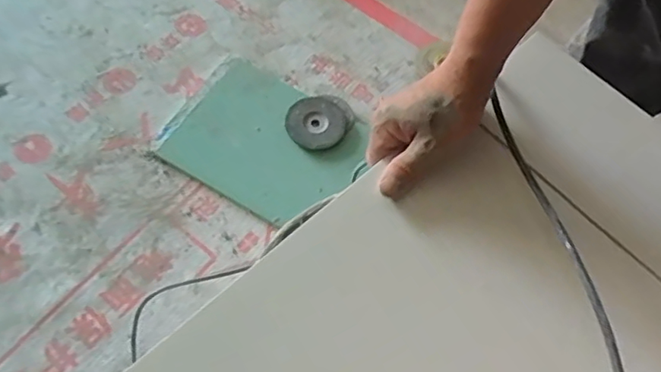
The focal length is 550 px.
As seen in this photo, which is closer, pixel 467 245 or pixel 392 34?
pixel 467 245

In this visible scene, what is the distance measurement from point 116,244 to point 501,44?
624 millimetres

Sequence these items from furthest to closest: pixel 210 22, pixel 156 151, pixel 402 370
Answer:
1. pixel 210 22
2. pixel 156 151
3. pixel 402 370

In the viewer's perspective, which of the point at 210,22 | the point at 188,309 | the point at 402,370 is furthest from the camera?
the point at 210,22

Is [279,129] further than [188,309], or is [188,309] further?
[279,129]

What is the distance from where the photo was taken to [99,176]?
2.836ft

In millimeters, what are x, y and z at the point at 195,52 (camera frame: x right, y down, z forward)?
(-240, -237, 987)

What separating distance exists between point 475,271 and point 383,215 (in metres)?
0.091

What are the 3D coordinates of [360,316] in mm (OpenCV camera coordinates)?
(24, 103, 435)

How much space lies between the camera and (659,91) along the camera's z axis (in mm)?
625

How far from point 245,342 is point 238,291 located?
0.038m

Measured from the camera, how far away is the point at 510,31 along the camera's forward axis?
1.387 ft

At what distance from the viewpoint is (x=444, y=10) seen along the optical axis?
3.592 ft

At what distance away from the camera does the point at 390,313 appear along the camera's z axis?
0.441 meters

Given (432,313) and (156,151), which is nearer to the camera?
(432,313)

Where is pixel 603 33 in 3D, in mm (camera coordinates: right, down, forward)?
(310, -173, 629)

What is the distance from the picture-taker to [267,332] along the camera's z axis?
0.417 metres

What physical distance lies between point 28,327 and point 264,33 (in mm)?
610

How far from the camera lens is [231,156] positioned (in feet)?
2.948

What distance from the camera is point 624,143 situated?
2.506 feet

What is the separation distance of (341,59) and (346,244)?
629 mm

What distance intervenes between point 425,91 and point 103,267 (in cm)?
56.9

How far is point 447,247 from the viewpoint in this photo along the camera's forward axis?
46.6 cm
